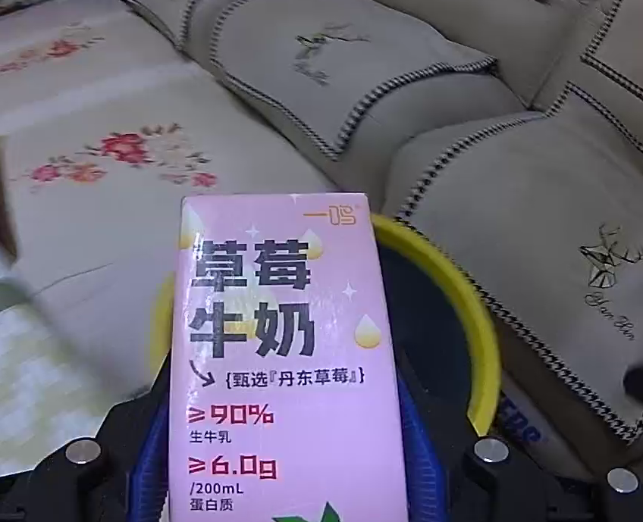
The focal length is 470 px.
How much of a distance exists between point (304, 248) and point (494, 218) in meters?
0.728

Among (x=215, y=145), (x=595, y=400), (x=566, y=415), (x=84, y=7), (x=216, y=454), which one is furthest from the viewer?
(x=84, y=7)

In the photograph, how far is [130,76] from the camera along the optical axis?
1.302 m

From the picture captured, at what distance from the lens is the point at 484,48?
3.805 feet

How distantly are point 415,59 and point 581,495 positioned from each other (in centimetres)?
107.2

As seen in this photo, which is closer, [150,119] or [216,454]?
[216,454]

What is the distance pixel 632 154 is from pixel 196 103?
1173 millimetres

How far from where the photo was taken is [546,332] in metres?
0.707

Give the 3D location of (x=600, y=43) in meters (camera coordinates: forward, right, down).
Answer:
(0.955, 0.737, -0.548)

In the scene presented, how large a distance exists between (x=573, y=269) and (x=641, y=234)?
228mm

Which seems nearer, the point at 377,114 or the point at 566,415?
the point at 566,415

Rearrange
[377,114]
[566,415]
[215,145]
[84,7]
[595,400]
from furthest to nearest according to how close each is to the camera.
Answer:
[84,7], [215,145], [377,114], [566,415], [595,400]

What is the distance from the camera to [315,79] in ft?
3.210

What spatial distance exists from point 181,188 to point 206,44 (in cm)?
52.2

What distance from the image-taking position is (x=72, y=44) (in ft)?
4.625

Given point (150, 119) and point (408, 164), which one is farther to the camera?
point (150, 119)

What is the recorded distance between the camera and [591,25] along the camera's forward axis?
38.24 inches

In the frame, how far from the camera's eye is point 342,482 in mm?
83

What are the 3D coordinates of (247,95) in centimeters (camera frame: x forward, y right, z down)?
(116.9, -19.0, -43.8)

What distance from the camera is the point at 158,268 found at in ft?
2.849

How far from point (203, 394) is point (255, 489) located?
0.84 inches

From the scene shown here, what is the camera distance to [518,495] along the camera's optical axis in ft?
0.213

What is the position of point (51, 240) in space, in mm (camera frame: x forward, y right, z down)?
(860, -562, -41)
